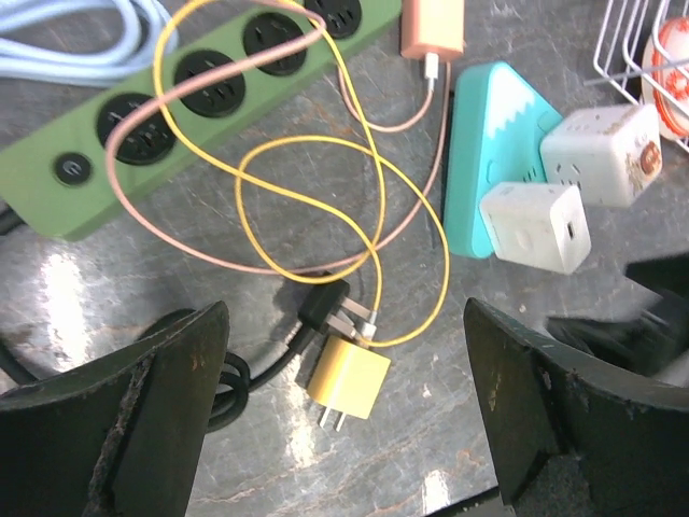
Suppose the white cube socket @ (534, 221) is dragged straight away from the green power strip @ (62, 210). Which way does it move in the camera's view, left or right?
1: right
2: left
1: right
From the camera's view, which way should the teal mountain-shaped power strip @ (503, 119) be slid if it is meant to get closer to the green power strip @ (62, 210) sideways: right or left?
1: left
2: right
1: left
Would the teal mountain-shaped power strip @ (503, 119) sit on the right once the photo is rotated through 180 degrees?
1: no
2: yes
1: no
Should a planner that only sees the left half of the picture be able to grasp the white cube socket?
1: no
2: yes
1: no
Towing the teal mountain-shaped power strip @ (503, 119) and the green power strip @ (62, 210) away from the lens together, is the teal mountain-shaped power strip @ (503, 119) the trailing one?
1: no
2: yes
1: no
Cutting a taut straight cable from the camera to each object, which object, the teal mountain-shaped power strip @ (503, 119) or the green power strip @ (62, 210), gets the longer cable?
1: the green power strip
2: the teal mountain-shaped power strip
2: the teal mountain-shaped power strip
